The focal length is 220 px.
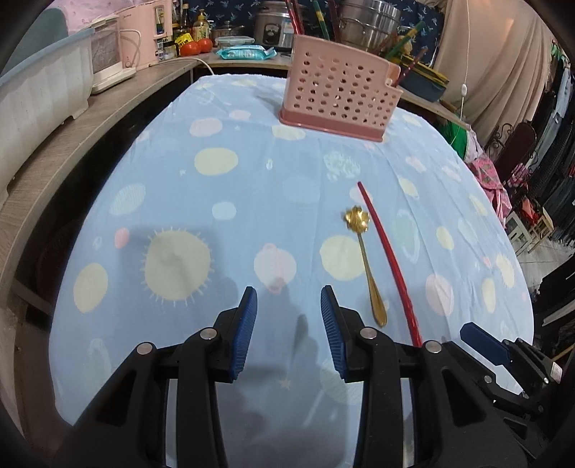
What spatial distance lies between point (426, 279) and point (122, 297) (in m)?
0.285

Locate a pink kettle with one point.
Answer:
(140, 36)

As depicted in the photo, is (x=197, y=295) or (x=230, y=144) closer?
(x=197, y=295)

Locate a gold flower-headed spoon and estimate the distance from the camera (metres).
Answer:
(365, 259), 0.197 metres

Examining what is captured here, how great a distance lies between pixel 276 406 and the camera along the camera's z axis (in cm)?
11.7

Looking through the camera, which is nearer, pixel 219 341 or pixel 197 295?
pixel 219 341

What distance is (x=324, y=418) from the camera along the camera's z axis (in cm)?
11.4

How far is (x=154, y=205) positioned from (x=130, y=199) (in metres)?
0.036

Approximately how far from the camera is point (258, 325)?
0.150 m

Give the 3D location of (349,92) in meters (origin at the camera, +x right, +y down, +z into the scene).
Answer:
(0.091, -0.208, 0.270)

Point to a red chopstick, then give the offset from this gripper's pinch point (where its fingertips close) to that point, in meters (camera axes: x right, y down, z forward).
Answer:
[393, 261], offset (0.103, -0.007, 0.067)

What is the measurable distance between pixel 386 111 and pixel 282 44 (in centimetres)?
74.0

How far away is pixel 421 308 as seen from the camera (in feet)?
0.571

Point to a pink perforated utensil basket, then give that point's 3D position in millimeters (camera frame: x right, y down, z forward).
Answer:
(340, 98), at (78, -201, 280)

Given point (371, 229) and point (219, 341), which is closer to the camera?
point (219, 341)

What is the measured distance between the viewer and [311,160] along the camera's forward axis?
0.882 feet

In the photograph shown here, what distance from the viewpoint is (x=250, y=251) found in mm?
184

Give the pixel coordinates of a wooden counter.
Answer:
[68,143]

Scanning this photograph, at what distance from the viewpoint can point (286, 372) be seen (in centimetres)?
13.3

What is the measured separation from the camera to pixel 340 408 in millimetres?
119

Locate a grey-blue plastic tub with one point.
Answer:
(39,90)

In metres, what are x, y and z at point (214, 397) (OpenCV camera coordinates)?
(-0.022, 0.050, 0.050)

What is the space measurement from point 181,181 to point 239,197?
0.071 metres
